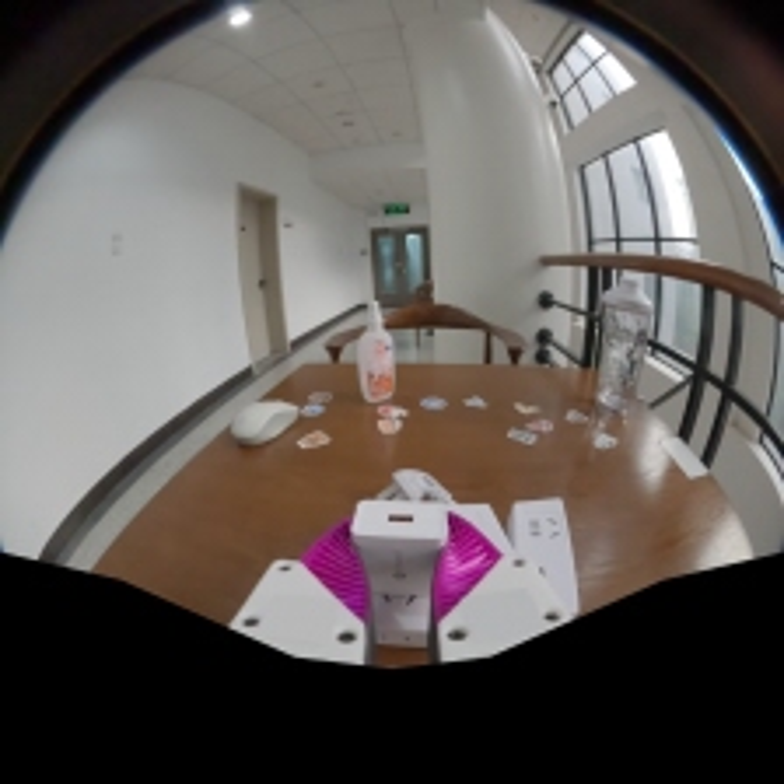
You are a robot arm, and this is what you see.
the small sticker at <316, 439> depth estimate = 37.4 centimetres
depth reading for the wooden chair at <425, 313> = 109.4 centimetres
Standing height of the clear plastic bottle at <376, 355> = 13.3 centimetres
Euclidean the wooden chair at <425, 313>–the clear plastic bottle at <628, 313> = 82.0 centimetres
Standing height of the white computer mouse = 3.7 centimetres
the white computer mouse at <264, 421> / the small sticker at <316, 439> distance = 7.0 centimetres
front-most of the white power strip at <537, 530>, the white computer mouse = the white power strip
